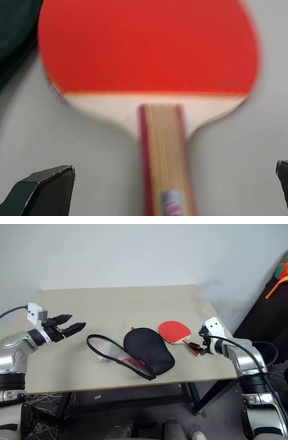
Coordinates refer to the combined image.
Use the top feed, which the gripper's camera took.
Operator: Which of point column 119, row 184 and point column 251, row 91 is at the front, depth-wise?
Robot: point column 119, row 184
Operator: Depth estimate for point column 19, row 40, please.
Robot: 190 millimetres
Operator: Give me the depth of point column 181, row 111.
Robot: 170 millimetres
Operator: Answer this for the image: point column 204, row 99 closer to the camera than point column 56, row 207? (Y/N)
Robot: N
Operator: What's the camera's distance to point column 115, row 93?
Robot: 175 millimetres
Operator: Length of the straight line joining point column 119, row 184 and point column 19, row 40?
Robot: 108 millimetres
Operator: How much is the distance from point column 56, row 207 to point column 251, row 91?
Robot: 155 millimetres
